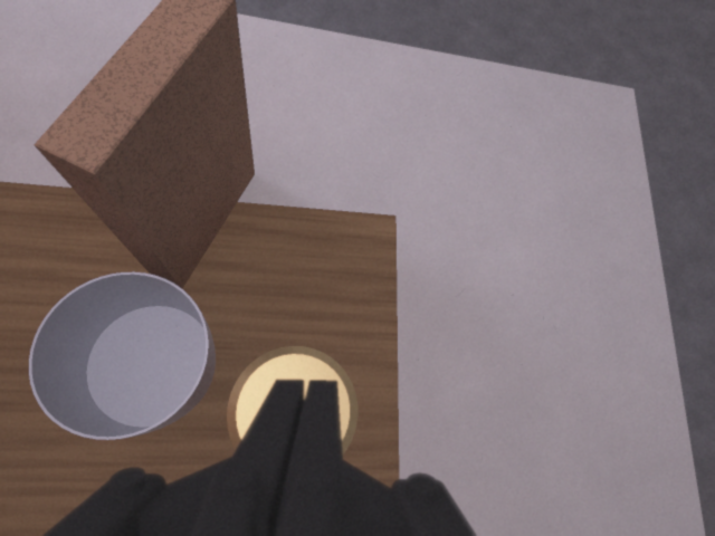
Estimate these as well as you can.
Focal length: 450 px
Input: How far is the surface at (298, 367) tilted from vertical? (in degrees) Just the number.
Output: 90
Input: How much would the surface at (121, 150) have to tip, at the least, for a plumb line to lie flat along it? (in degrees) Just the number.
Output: 1
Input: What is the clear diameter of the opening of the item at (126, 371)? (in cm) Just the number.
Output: 8.6
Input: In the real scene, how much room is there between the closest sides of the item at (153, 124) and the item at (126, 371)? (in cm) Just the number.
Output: 1.0
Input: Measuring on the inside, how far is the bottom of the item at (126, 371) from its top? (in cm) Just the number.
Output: 5.9
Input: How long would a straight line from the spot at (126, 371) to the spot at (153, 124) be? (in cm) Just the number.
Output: 17.5
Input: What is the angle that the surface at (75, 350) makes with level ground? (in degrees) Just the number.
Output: 85
